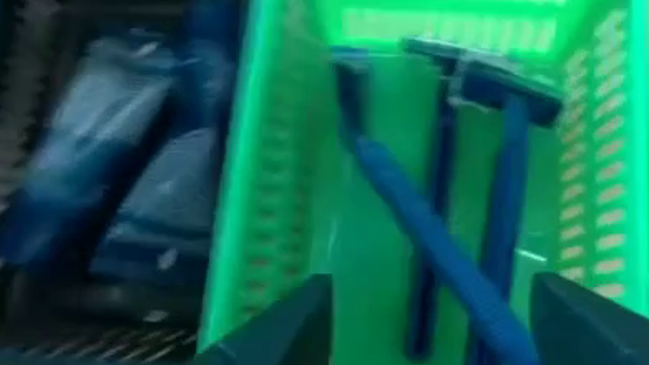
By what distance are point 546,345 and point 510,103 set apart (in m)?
0.116

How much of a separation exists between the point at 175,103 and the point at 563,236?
0.145 meters

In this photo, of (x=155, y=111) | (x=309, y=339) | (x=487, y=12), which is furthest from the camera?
(x=155, y=111)

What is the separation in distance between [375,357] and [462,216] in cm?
5.9

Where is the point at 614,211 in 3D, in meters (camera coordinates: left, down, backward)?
(-0.084, 0.008, -0.147)

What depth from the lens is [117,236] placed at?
189 millimetres

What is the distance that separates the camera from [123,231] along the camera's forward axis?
0.620 feet

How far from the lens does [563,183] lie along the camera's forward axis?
187 mm

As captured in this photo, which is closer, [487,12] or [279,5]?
[279,5]

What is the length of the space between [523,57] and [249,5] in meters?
0.102

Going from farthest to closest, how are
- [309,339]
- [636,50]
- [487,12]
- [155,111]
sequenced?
[155,111] > [487,12] > [636,50] > [309,339]

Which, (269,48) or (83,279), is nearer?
(269,48)

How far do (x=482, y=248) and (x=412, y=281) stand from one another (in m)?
0.027

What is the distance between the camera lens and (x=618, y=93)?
0.503 feet

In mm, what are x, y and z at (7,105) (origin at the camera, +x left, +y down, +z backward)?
(113, -27, -212)

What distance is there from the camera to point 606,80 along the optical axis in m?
0.162

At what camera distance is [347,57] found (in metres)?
0.205

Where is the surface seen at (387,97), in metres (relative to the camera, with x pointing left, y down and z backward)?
(-0.025, -0.033, -0.211)

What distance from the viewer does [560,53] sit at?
19.5cm

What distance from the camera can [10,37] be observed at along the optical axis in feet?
0.704

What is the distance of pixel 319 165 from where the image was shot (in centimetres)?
20.8

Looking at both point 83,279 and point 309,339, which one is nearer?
point 309,339

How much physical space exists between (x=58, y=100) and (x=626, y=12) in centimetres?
20.7
